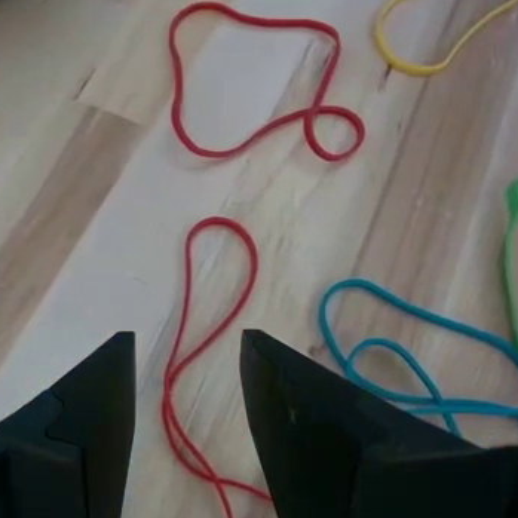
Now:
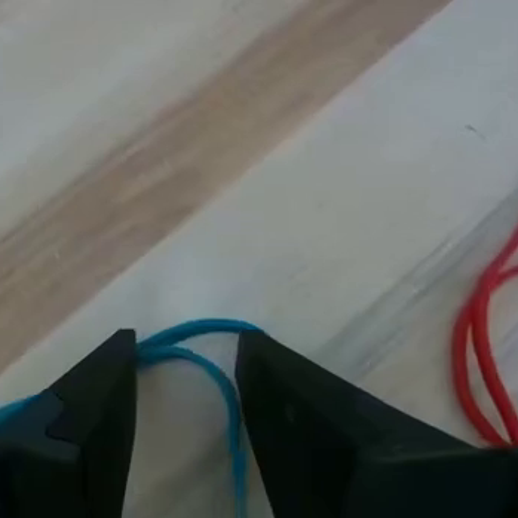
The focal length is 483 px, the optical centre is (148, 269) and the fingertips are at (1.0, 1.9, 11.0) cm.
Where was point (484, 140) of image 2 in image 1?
[146, 284]
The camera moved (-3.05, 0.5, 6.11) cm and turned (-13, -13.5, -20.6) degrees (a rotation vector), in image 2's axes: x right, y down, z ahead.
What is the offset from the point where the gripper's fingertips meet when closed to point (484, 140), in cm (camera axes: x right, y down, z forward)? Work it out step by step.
Match in image 1: (146, 284)
Lens distortion: small
Without the rotation = (146, 284) rotated by (13, 13.5, 20.6) degrees = (276, 193)
Disparity in x = 276 - 484 = -208 px
Pixels from centre = 276 - 148 = 128 px
Depth = (focal length × move right - pixels from centre × move ahead) / disparity = (483 × (-3.05) - 128 × 6.11) / (-208) = (-1473.15 - 782.08) / (-208) = -2255.23 / (-208) = 10.8 cm
Right of the camera = (x - centre x) × depth / focal length = (484 - 148) × 10.8 / 483 = 7.5 cm
Down from the camera = (y - centre y) × depth / focal length = (140 - 269) × 10.8 / 483 = -2.9 cm
From the fingertips = (right, down, depth) - fingertips = (7.5, -2.9, 10.8) - (1.0, 1.9, 11.0) = (6.5, -4.8, -0.2) cm
Is that point where the fingertips would close? no
